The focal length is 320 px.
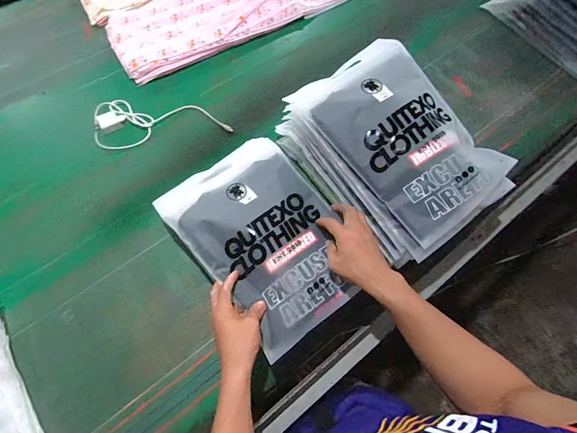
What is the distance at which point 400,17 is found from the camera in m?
0.909

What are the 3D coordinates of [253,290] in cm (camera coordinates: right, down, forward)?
(-5.8, 12.2, 52.8)

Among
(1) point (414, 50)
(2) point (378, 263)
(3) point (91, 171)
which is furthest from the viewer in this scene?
(1) point (414, 50)

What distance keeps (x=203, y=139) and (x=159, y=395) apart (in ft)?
1.687

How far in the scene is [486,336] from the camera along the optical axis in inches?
36.05

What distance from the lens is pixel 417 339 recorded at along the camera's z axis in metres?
0.449

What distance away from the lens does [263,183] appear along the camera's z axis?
22.75 inches

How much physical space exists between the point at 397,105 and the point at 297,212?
0.245m

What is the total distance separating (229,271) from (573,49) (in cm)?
107.5

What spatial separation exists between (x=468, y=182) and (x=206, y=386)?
53.8cm

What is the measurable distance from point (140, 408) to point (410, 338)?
0.446 m

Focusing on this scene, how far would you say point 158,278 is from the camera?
58.8 cm

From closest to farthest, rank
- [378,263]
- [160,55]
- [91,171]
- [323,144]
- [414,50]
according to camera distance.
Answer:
1. [378,263]
2. [323,144]
3. [91,171]
4. [160,55]
5. [414,50]

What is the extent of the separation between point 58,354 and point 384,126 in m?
0.672

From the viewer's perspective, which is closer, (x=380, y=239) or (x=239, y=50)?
(x=380, y=239)

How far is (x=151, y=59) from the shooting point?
0.755 metres

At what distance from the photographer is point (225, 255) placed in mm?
532

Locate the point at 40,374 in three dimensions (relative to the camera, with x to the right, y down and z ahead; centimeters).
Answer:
(-41.7, 26.5, 52.3)

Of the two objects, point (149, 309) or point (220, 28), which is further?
point (220, 28)

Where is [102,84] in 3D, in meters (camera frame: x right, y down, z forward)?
(-0.465, -0.331, 0.778)

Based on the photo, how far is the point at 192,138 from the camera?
2.374 ft

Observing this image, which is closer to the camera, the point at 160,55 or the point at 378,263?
the point at 378,263

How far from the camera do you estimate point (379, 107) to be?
0.539m
